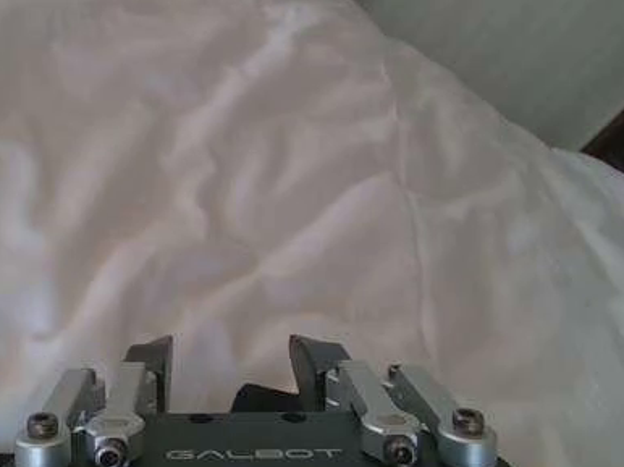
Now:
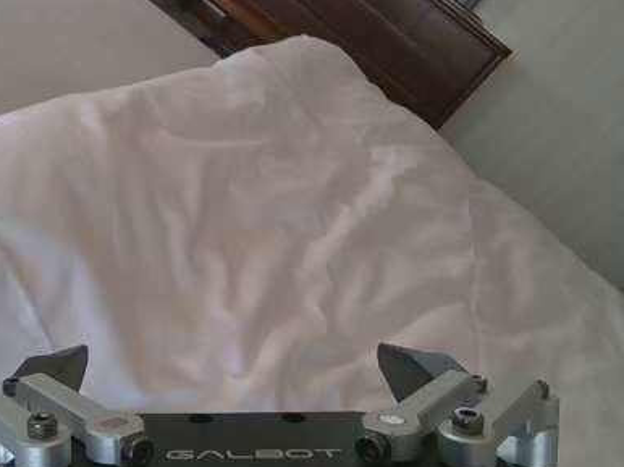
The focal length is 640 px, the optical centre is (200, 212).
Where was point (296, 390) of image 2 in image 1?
[153, 338]
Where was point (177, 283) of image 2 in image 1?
out of view
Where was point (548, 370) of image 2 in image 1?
[495, 238]
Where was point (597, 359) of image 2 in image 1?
[540, 216]
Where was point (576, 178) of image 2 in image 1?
[484, 37]
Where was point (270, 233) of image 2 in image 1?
[120, 108]
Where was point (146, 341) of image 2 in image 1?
out of view
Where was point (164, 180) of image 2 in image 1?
out of view
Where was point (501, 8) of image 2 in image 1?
out of view
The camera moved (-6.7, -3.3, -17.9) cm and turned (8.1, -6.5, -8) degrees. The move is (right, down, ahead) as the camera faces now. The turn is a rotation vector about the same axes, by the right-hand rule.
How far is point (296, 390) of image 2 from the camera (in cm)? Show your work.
Match in image 1: (153, 338)
Lens distortion: small
Without the rotation = (153, 338) rotated by (-8.1, 6.5, 8) degrees = (201, 431)
Shift in x = 201 - 296 = -95 px
Pixels from centre = 201 - 200 = 1 px
Depth = (focal length × move right - pixels from centre × move ahead) / shift = (640 × (-6.7) - 1 × (-17.9)) / (-95) = (-4288 - (-17.9)) / (-95) = -4270.1 / (-95) = 44.9 cm
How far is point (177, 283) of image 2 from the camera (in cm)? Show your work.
Match in image 1: out of view, so can't triangulate
Depth by eye ≈ 46.8 cm
